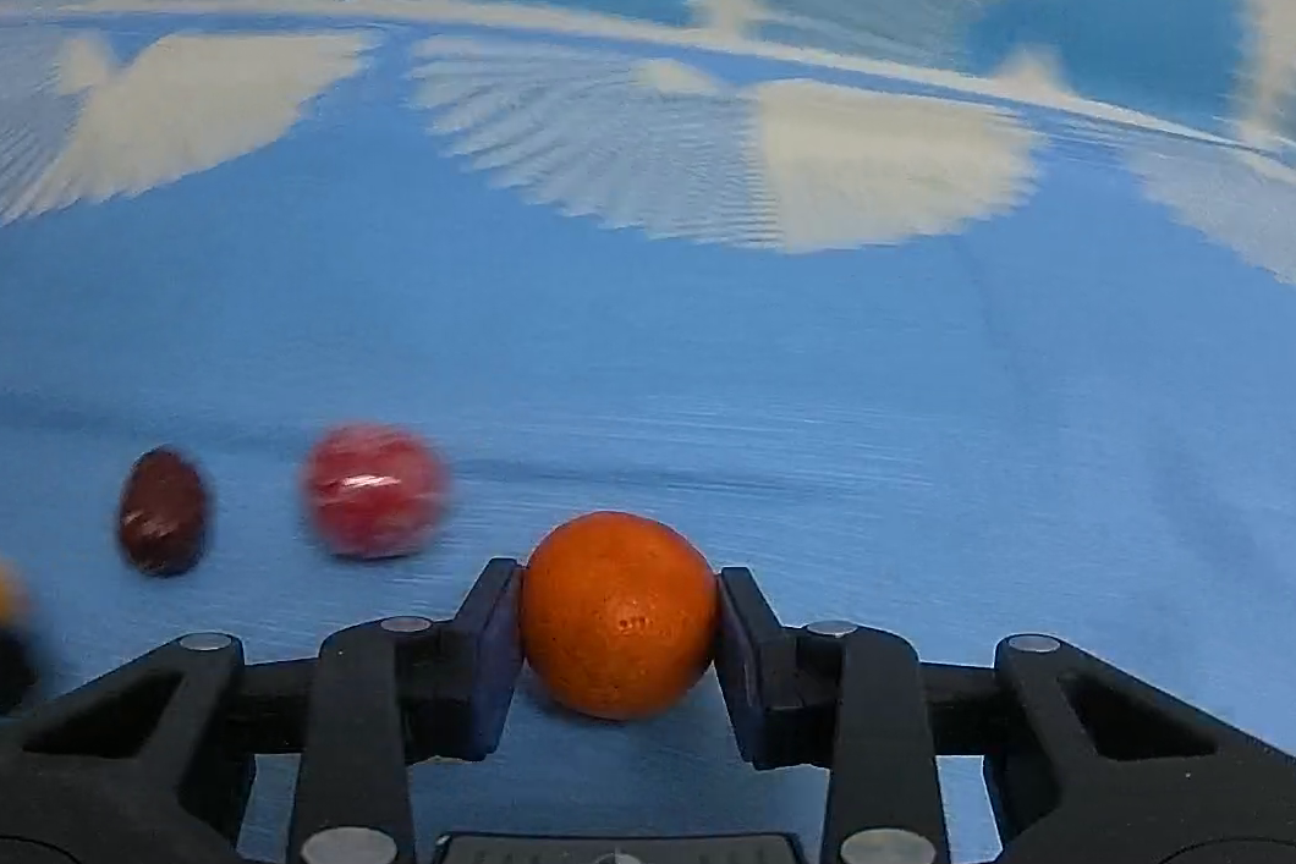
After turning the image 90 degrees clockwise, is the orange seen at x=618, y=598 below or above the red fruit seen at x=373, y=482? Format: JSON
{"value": "below"}
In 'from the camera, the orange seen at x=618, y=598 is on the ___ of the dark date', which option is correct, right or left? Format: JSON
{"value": "right"}
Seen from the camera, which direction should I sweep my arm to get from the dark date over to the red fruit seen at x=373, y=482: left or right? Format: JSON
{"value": "right"}
